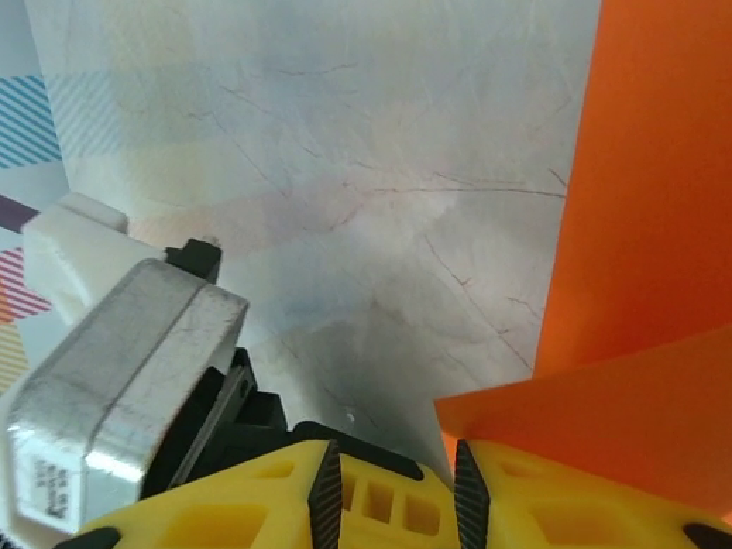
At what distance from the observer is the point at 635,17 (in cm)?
8.3

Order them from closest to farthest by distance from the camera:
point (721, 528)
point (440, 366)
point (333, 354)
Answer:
point (721, 528)
point (440, 366)
point (333, 354)

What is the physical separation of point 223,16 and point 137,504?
6.78 inches

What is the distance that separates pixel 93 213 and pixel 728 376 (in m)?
0.127

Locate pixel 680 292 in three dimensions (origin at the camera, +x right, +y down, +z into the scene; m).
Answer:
(0.052, 0.003, 0.089)

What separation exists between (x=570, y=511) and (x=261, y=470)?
0.137 ft

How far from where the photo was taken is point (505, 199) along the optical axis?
0.115 meters

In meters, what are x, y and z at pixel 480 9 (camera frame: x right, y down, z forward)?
(0.022, -0.052, 0.106)

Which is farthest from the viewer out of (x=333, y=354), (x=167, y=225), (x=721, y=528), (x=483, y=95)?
(x=167, y=225)

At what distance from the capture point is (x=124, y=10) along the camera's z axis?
27.5 centimetres

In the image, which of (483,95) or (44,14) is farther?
(44,14)

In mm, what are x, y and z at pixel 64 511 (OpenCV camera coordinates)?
(-53, 42, 101)

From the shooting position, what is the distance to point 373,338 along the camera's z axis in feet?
0.572

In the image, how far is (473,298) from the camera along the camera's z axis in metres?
0.132

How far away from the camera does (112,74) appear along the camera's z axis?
1.057 ft

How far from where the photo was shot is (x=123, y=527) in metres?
0.065

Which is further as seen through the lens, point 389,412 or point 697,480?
point 389,412

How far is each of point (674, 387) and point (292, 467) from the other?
5.2 cm

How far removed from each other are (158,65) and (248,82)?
0.306 ft

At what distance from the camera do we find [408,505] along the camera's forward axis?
0.504 feet

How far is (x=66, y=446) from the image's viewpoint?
91 mm

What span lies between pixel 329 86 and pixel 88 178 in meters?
0.378

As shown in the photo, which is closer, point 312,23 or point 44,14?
point 312,23
